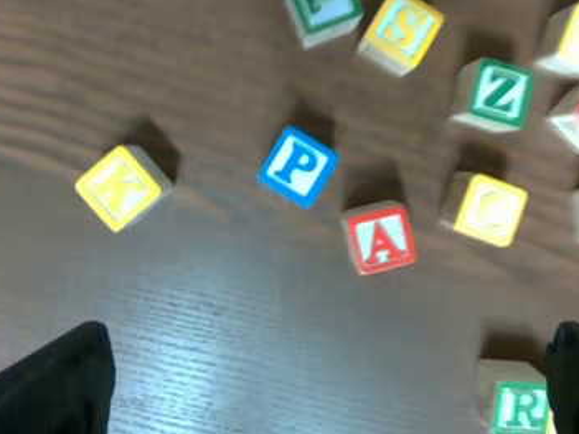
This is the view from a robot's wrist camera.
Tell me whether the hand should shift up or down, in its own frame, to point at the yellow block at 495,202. Down.
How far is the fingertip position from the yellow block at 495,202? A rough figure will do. 19 cm.
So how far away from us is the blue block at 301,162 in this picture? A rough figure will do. 26 cm.
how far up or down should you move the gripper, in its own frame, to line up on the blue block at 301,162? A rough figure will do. Down 4 cm.
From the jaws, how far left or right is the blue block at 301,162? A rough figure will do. Left 1 cm.
